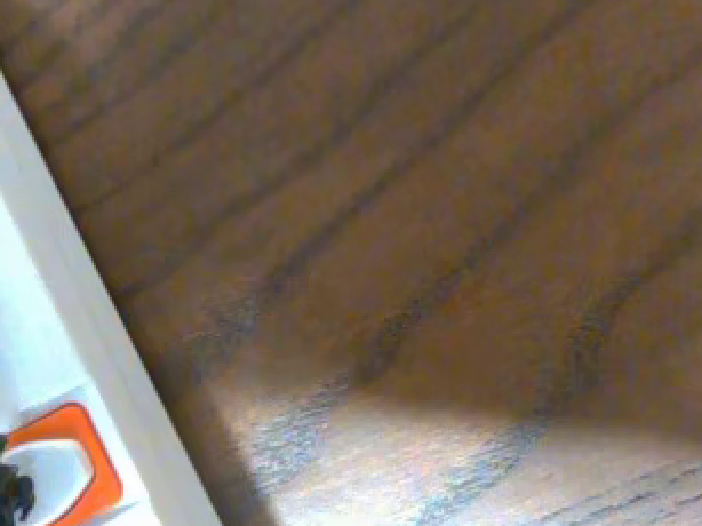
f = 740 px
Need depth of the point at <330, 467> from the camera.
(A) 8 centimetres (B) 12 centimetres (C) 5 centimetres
(B) 12 centimetres
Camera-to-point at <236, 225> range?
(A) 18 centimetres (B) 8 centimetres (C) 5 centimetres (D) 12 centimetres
(D) 12 centimetres
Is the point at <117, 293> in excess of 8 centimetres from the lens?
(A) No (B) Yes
(B) Yes
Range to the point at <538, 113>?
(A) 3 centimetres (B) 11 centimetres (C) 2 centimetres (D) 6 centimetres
(B) 11 centimetres
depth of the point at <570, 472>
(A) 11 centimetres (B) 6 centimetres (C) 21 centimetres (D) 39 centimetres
(A) 11 centimetres
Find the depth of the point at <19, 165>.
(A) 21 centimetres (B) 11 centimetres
(B) 11 centimetres
